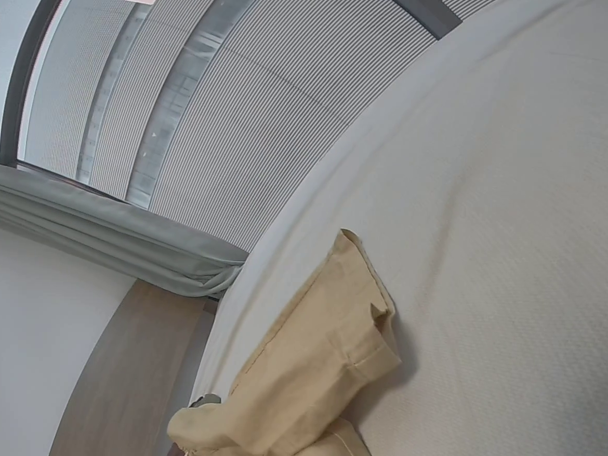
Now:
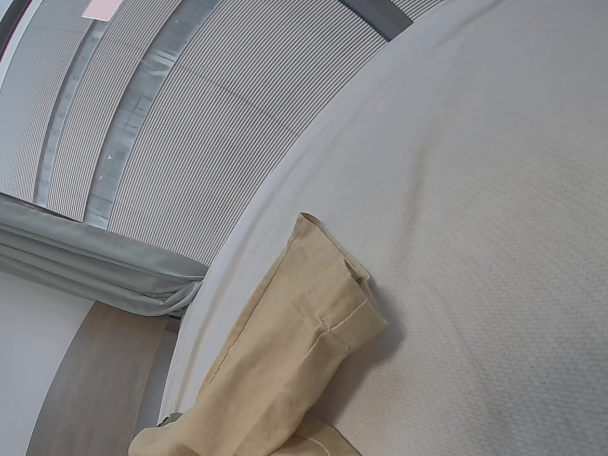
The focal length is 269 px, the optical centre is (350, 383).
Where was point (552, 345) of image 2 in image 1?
[525, 403]
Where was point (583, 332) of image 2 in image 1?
[552, 397]
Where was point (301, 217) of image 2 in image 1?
[341, 233]
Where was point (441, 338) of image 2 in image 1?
[444, 379]
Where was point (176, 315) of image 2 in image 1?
[215, 297]
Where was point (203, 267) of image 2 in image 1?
[243, 253]
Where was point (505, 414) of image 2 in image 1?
[481, 450]
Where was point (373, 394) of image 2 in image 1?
[387, 414]
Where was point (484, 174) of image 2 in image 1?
[504, 228]
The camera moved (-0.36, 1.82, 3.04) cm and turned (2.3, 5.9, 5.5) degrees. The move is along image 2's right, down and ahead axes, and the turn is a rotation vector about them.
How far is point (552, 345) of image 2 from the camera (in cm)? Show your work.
In image 1: (525, 403)
Lens distortion: too large to triangulate
Depth ≈ 7.5 cm
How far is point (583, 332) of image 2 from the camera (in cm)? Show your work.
In image 1: (552, 397)
Lens distortion: too large to triangulate
Depth ≈ 6.7 cm
